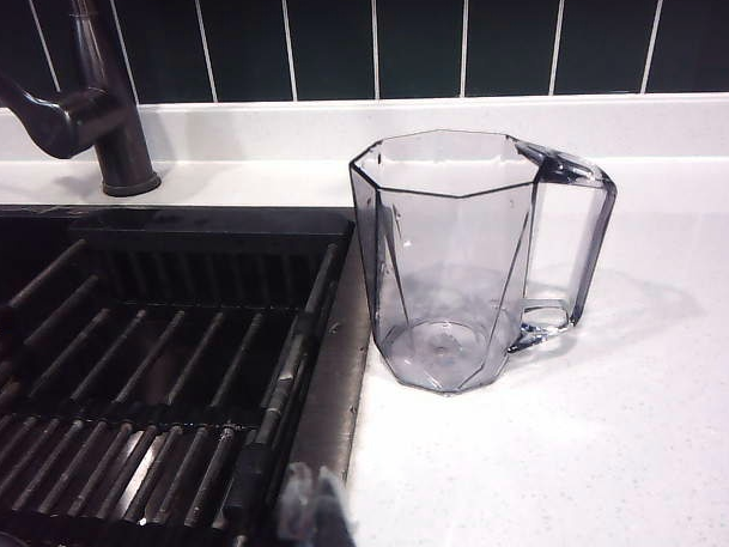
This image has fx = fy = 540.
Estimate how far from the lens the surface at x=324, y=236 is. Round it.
0.39 m

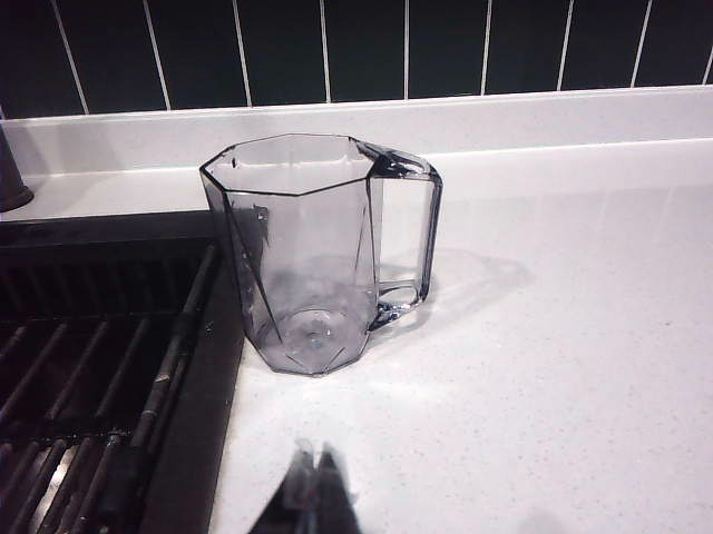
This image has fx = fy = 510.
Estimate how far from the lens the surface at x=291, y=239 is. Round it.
0.21 m

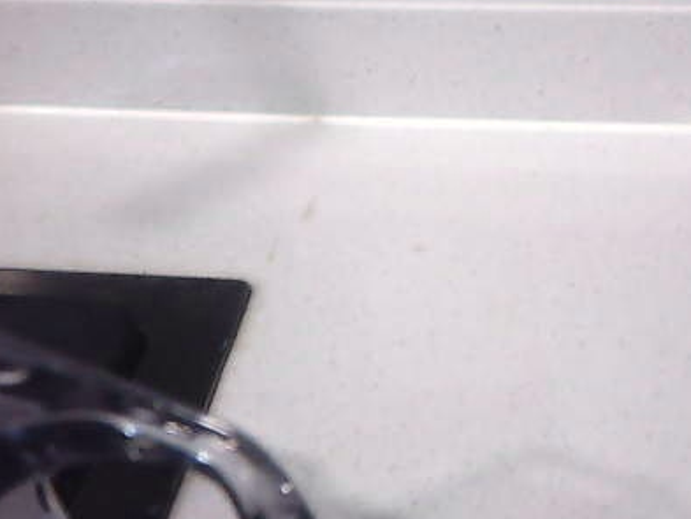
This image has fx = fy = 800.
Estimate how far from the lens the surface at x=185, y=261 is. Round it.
0.29 m

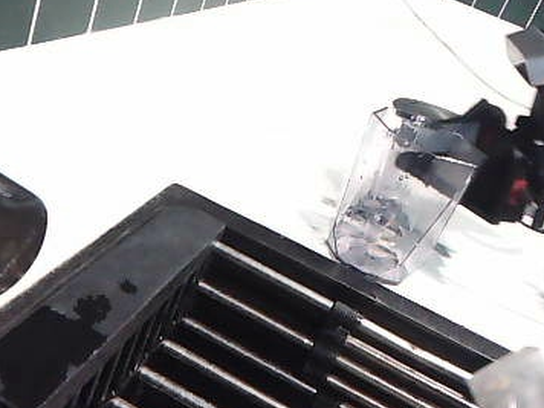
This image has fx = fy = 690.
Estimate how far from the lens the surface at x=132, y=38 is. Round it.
0.59 m

